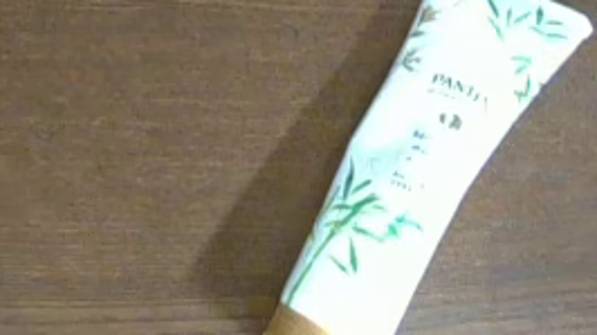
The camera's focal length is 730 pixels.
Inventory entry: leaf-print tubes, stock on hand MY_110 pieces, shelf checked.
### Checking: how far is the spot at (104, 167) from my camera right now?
34 centimeters.

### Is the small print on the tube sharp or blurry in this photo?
The small print is blurry and hard to read.

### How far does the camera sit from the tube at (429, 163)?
34 centimeters.

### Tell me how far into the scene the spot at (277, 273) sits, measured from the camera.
36 centimeters.

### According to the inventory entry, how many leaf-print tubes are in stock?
There are MY_110 pieces in stock.

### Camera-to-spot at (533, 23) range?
37 centimeters.

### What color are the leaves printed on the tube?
The printed leaves are green.

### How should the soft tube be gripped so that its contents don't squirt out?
Gently, without squeezing hard

